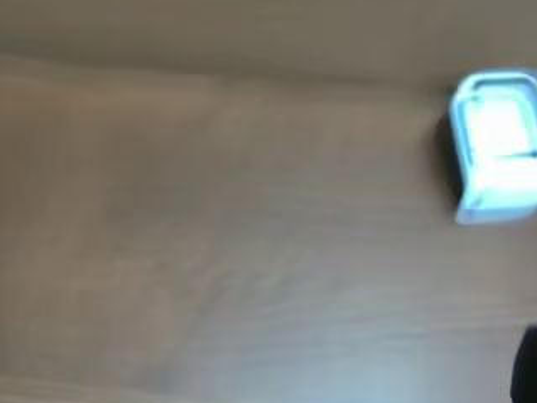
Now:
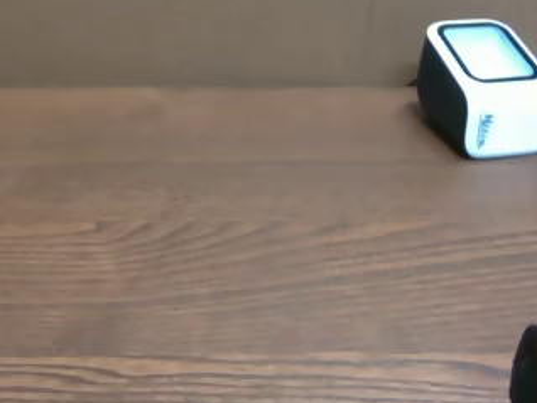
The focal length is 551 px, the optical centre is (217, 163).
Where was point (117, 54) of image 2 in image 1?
[172, 47]
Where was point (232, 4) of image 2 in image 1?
[284, 17]
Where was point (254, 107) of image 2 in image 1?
[293, 117]
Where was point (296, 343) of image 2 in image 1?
[294, 400]
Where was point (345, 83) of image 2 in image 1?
[382, 86]
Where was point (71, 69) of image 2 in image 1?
[130, 55]
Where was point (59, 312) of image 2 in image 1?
[137, 356]
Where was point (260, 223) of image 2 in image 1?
[283, 277]
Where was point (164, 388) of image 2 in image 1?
out of view
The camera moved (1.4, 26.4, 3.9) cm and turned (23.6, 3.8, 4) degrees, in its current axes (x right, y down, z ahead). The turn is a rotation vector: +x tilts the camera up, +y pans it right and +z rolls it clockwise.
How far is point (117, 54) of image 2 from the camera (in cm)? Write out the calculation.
Match in image 1: (172, 47)
Lens distortion: small
With the camera's turn undone = (172, 47) rotated by (-23.6, -3.8, -4) degrees = (134, 282)
Disparity in y = 282 − 54 = 228 px
Pixels from centre = 282 − 163 = 119 px
Depth = (focal length × move down − pixels from centre × move ahead) ÷ disparity = (551 × 26.4 − 119 × 3.9) ÷ 228 = (14546.4 − 464.1) ÷ 228 = 14082.3 ÷ 228 = 61.8 cm
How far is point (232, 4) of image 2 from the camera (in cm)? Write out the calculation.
Match in image 1: (284, 17)
Lens distortion: small
With the camera's turn undone = (284, 17) rotated by (-23.6, -3.8, -4) degrees = (243, 245)
Disparity in y = 245 − 4 = 241 px
Pixels from centre = 245 − 163 = 82 px
Depth = (focal length × move down − pixels from centre × move ahead) ÷ disparity = (551 × 26.4 − 82 × 3.9) ÷ 241 = (14546.4 − 319.8) ÷ 241 = 14226.6 ÷ 241 = 59.0 cm
